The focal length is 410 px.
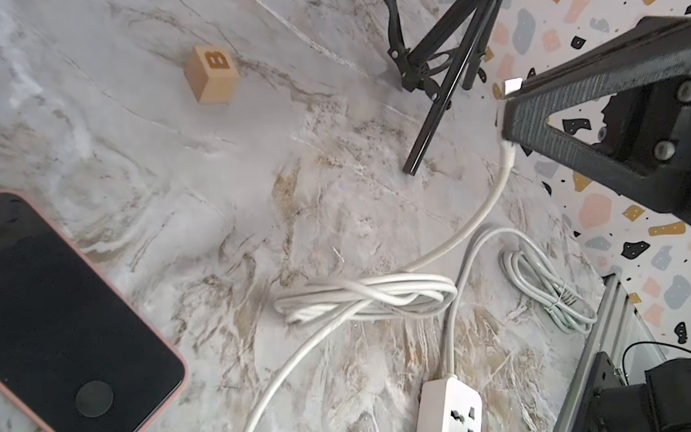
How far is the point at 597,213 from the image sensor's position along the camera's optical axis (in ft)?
2.491

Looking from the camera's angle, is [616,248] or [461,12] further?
[616,248]

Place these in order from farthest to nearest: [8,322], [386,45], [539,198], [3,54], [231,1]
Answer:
[539,198], [386,45], [231,1], [3,54], [8,322]

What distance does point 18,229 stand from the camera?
9.33 inches

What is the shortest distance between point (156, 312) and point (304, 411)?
0.411 feet

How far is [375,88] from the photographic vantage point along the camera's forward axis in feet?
1.748

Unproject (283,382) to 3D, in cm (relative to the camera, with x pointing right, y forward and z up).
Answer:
(-4.7, 29.4, -11.9)

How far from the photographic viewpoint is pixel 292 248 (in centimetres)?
35.3

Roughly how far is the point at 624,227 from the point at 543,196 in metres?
0.174

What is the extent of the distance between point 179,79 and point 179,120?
0.040m

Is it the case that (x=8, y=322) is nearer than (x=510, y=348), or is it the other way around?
(x=8, y=322)

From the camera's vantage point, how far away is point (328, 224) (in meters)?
0.389

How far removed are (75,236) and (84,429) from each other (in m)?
0.112

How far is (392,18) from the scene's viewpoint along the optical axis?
0.539 metres

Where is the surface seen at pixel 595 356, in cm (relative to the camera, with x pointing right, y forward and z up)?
(36.7, 57.4, -19.6)

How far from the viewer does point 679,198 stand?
173mm

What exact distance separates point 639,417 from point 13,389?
613 millimetres

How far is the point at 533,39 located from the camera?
28.62 inches

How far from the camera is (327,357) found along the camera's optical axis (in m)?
0.325

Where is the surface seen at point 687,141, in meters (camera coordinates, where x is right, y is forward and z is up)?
(0.135, 0.165, 0.026)

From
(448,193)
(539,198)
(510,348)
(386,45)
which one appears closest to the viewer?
(510,348)

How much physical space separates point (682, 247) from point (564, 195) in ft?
0.672

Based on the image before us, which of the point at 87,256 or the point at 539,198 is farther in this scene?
the point at 539,198
